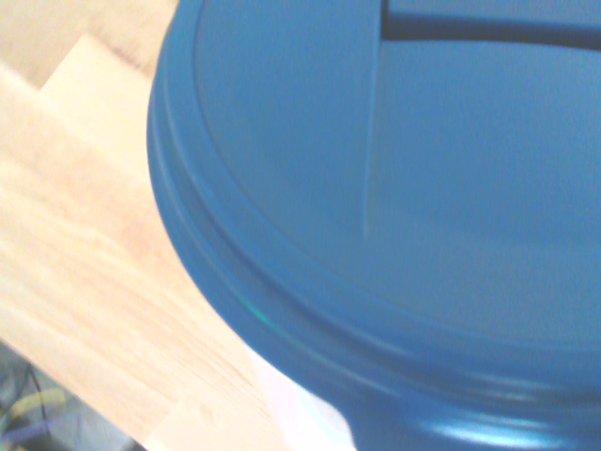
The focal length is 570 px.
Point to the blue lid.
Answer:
(394,187)

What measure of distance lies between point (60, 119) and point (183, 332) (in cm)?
16.4

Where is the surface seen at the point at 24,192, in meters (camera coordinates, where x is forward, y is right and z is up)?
(0.386, -0.186, 0.019)

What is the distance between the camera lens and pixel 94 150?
0.384 metres

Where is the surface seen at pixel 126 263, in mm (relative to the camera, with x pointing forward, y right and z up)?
(387, -119, -29)

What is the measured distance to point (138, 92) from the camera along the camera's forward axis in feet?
1.251

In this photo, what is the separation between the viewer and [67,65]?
1.251 feet

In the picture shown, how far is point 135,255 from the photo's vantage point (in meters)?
0.387

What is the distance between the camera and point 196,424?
39.3cm

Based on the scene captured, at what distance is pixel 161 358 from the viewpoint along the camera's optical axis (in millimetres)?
390

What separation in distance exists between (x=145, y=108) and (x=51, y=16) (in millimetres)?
86

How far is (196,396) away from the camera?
1.284 feet

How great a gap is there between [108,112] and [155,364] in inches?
6.80

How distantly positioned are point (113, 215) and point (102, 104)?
0.243 feet

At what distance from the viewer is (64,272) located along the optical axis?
1.275 feet
